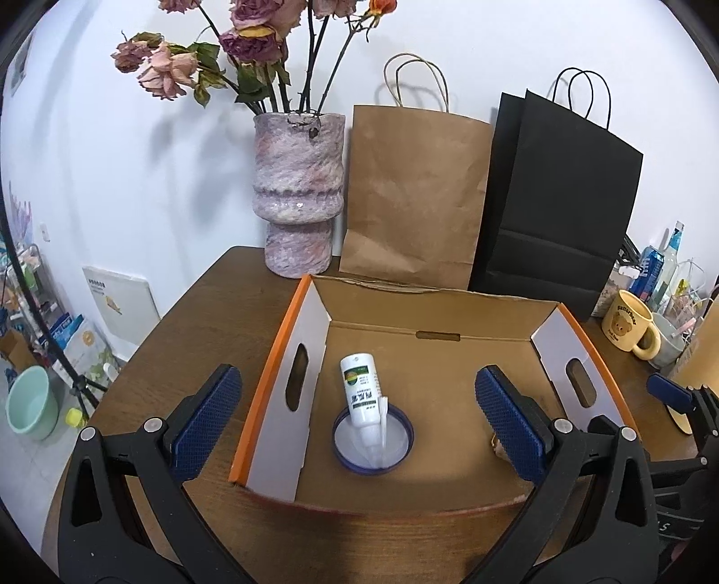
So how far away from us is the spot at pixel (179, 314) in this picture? 31.4 centimeters
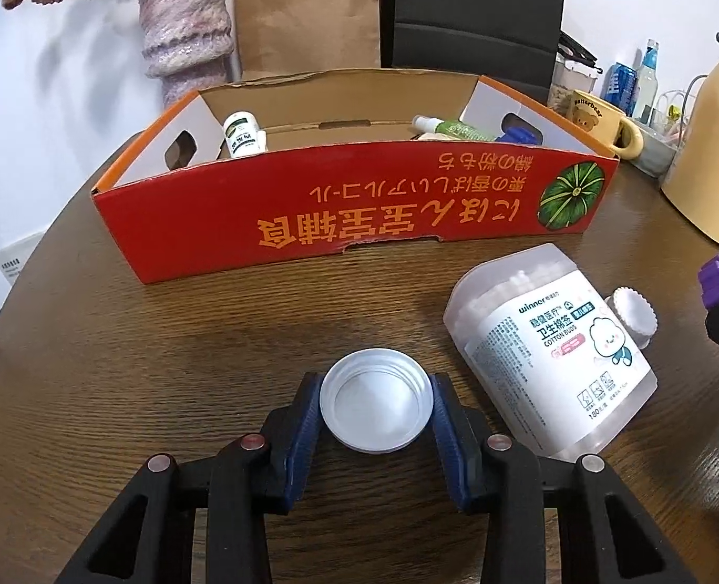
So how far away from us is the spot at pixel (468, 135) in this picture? 24.7 centimeters
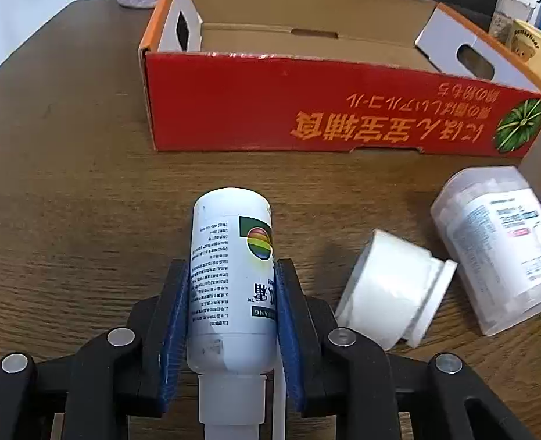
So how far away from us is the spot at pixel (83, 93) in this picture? 25.3 centimeters
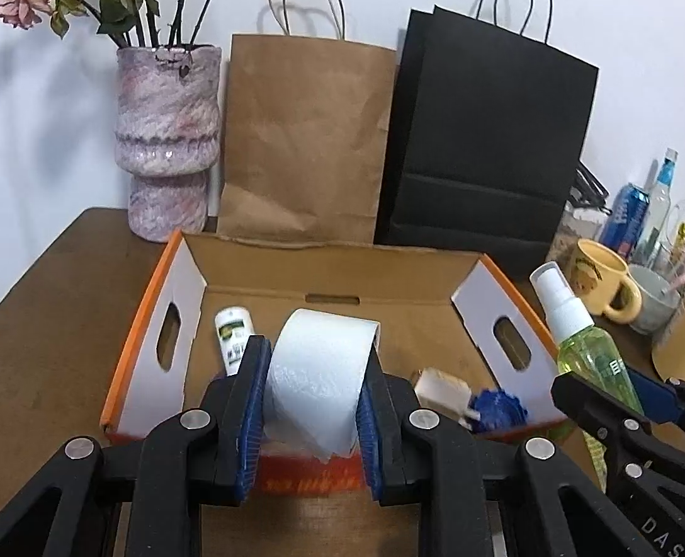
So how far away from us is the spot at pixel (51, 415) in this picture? 21.8 centimeters
